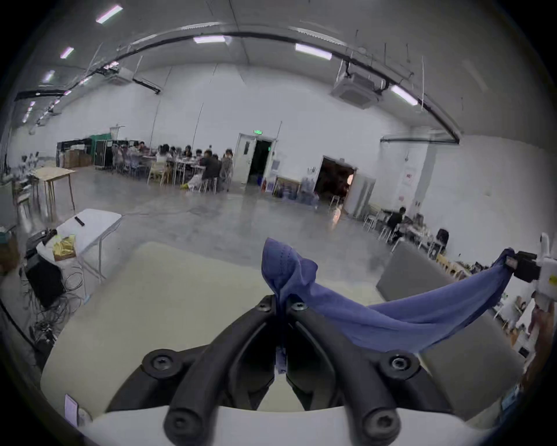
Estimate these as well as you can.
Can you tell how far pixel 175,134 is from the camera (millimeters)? 5587 millimeters
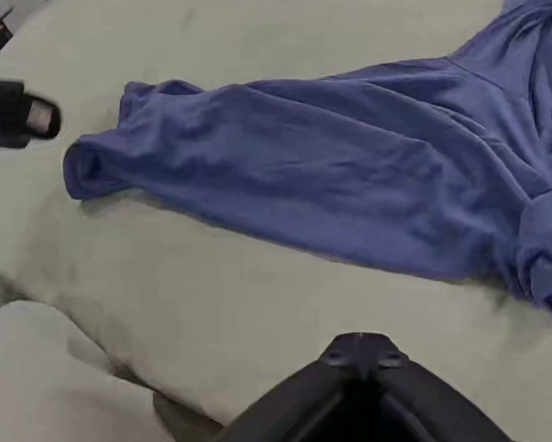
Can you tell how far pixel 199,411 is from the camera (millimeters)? 227 millimeters
